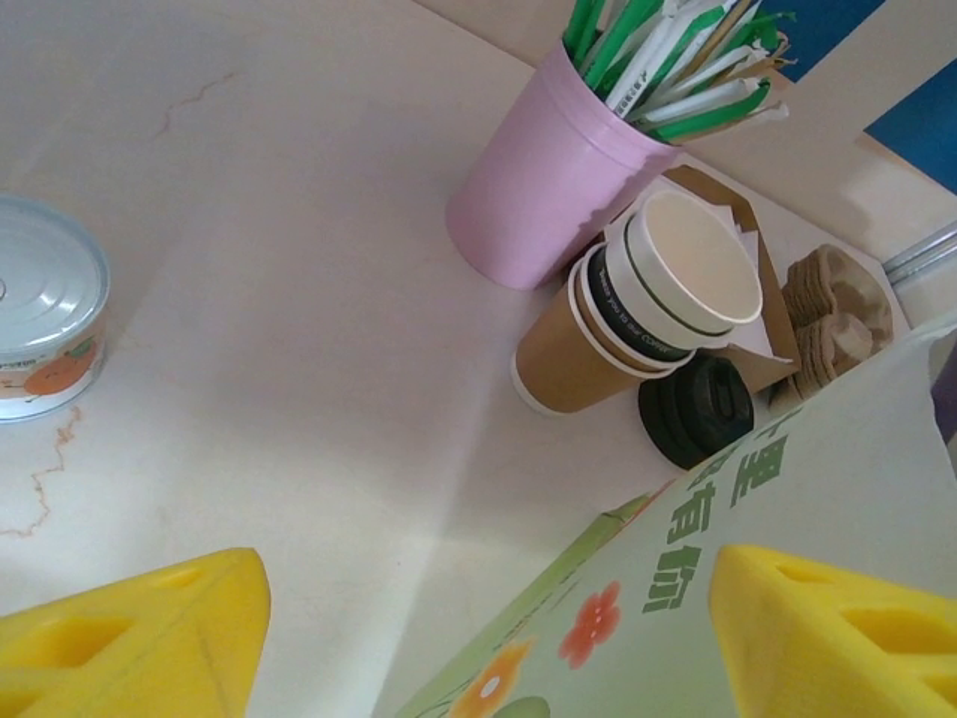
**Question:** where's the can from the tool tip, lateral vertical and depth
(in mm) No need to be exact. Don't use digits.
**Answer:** Left by one hundred seventy-six millimetres, up by two millimetres and forward by one hundred fifty-nine millimetres

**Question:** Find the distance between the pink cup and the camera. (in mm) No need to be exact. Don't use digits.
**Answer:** Three hundred sixty-five millimetres

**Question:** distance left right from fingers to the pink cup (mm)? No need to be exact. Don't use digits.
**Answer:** Right by forty-eight millimetres

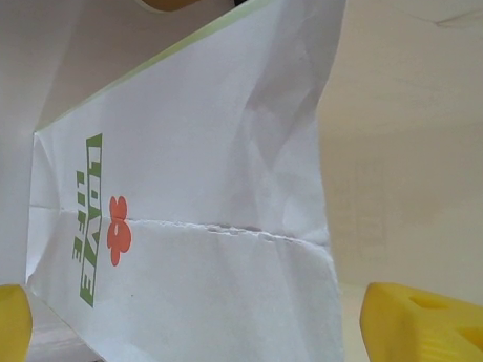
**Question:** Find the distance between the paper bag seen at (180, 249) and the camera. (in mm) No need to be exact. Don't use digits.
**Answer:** One hundred twenty millimetres

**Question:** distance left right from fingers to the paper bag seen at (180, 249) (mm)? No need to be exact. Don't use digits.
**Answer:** Left by four millimetres

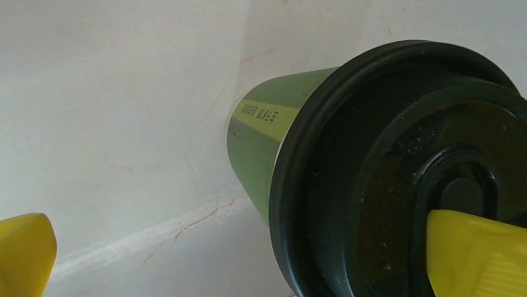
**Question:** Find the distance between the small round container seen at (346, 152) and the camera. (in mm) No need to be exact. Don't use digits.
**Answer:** Eighty-eight millimetres

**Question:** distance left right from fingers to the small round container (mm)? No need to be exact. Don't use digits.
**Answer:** Right by twenty-six millimetres

